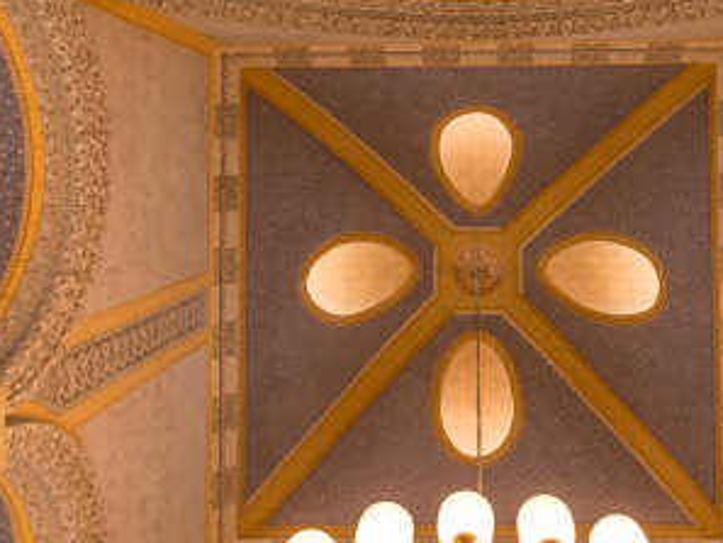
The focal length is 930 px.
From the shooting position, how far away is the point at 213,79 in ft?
26.5

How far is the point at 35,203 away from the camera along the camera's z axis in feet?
20.9

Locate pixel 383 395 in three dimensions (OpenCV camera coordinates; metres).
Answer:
(0.22, 1.16, 8.73)

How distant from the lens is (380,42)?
769 centimetres

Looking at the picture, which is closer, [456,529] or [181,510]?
[456,529]

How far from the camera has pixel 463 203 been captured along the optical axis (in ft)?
27.8

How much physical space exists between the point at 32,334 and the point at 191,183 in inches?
90.3

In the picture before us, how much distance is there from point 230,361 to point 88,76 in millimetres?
3014

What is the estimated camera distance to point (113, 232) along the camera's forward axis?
6.87m

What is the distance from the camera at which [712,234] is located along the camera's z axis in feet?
25.8

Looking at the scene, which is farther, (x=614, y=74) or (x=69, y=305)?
(x=614, y=74)

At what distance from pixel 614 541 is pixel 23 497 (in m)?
4.23

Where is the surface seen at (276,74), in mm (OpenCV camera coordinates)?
(-718, -1702, 8206)

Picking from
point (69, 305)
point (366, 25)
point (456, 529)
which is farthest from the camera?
point (366, 25)

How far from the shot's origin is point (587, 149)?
8.24m

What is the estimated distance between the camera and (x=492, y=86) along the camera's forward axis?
26.5ft

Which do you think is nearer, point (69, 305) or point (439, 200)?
point (69, 305)

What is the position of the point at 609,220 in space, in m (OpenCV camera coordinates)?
(2.24, -0.46, 8.25)

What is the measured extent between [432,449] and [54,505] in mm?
3458

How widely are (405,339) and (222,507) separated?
219 cm

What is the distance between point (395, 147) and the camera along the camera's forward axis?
27.7 feet

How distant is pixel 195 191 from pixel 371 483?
3.07 m

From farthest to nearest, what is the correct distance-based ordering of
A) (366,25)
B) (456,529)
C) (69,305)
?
1. (366,25)
2. (69,305)
3. (456,529)
